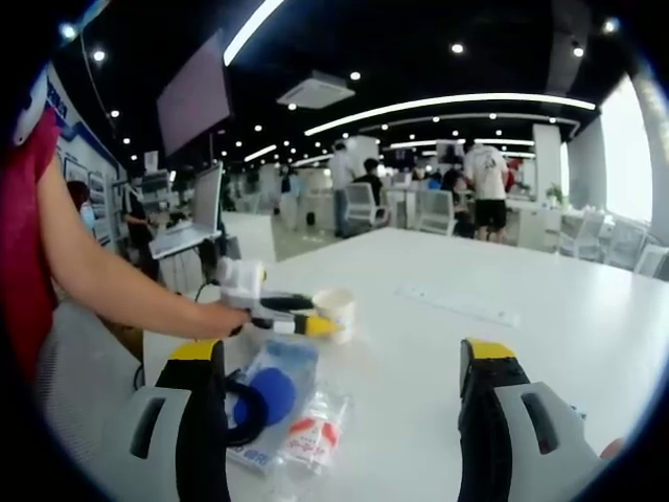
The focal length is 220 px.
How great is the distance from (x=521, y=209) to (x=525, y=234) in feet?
1.065

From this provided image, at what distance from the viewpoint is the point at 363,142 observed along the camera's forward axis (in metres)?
4.844

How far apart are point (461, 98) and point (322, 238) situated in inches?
145.44

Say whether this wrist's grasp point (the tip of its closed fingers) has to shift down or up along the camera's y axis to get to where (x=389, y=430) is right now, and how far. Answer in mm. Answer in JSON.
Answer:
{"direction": "down", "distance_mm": 161}

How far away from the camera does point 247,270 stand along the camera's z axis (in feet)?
0.986

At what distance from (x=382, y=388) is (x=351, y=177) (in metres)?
3.504

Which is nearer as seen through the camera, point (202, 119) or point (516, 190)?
point (202, 119)

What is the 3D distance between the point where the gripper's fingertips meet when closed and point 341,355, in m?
0.240

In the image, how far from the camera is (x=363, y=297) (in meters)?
0.515

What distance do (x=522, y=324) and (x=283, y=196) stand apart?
5.137m

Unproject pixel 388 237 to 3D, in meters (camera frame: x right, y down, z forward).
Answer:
(0.233, -0.041, 1.039)

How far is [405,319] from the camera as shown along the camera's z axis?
41.5cm

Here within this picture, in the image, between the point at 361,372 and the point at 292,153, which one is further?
the point at 292,153

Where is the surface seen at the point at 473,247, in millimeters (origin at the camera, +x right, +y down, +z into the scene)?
(551, 4, 798)

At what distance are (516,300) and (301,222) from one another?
509.9cm

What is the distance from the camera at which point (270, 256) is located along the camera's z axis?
214.9cm

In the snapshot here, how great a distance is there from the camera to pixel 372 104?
3.858m

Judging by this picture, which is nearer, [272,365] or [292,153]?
[272,365]

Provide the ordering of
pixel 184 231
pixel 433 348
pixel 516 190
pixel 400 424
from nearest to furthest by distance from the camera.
pixel 400 424, pixel 433 348, pixel 184 231, pixel 516 190

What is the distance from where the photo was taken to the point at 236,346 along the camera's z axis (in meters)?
0.351

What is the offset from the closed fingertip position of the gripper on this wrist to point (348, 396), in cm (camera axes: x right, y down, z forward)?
(0.1, 14.6, 12.0)

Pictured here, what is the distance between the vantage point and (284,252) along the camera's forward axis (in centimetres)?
349.8

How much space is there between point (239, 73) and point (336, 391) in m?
3.508

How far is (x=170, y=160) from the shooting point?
759 millimetres

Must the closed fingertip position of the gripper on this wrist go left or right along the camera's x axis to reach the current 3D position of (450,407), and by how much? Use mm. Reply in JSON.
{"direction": "right", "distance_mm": 131}

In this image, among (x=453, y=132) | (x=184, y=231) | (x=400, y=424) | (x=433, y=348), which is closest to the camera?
(x=400, y=424)

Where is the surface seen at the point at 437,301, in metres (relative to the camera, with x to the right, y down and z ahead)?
(0.223, 0.126, 0.459)
